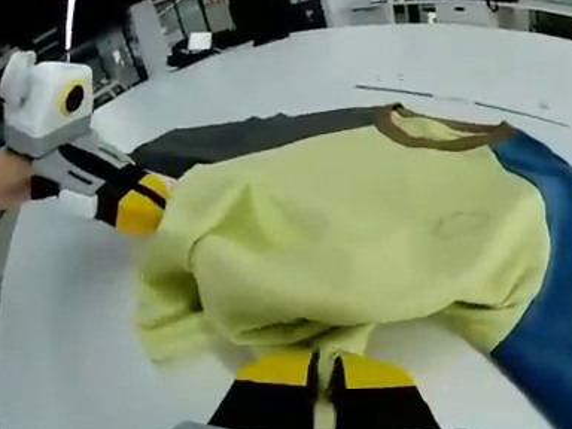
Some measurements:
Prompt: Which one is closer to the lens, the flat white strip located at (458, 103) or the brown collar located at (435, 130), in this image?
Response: The brown collar.

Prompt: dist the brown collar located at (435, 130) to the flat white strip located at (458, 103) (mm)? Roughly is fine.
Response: 81 millimetres.

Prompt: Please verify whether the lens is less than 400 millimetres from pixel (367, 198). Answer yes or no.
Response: Yes.

